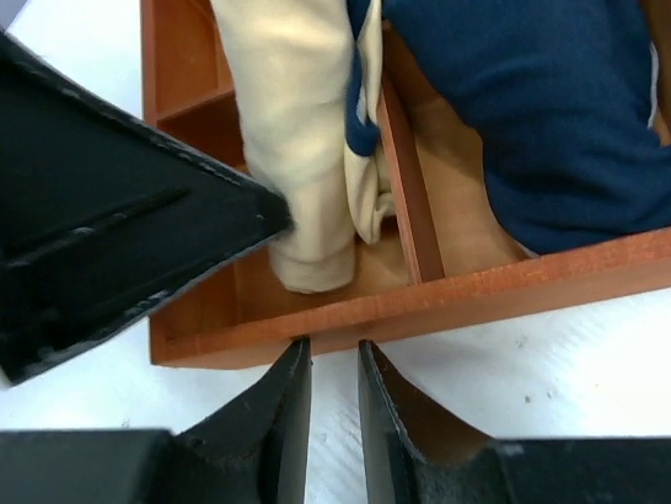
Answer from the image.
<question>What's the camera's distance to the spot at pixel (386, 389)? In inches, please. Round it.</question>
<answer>roughly 4 in</answer>
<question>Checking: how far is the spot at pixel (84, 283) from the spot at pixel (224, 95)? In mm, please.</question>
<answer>roughly 86 mm</answer>
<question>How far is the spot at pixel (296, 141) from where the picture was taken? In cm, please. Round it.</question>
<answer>roughly 14 cm</answer>
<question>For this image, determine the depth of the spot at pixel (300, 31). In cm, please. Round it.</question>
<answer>roughly 12 cm</answer>
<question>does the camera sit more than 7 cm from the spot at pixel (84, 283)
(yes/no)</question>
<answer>yes</answer>
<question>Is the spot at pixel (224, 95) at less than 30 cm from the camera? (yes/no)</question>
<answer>yes</answer>
